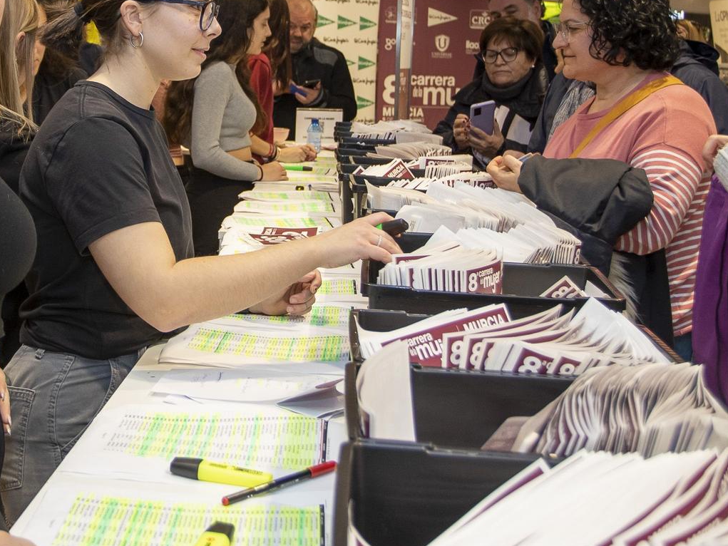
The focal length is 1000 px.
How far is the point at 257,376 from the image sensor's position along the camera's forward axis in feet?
5.34

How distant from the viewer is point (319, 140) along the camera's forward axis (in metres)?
6.02

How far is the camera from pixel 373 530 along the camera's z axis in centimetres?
84

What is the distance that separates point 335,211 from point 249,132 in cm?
165

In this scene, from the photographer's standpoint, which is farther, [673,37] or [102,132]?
[673,37]

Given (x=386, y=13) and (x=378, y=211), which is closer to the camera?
(x=378, y=211)

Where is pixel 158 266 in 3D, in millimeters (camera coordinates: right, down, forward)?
(-321, -10, 1563)

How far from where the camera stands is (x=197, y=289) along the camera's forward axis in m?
1.57

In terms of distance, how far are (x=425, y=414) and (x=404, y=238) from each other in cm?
76

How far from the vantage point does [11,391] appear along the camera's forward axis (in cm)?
177

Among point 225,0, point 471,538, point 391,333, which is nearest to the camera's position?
point 471,538

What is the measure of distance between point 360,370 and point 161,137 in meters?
1.01

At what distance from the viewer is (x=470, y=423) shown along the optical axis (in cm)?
109

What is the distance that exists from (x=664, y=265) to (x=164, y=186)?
3.52 feet

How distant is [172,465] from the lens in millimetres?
1251

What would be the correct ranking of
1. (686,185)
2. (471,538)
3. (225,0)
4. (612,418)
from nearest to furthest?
(471,538), (612,418), (686,185), (225,0)

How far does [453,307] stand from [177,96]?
10.7 feet

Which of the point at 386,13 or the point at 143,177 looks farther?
the point at 386,13

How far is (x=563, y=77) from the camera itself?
12.3 feet

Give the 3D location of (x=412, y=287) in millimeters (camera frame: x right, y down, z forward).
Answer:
(72, 21, 1495)

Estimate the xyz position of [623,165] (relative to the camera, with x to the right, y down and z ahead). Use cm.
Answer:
(53, -22, 202)

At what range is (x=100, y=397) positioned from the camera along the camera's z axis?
5.76 ft

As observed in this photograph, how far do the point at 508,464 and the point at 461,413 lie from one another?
267 millimetres
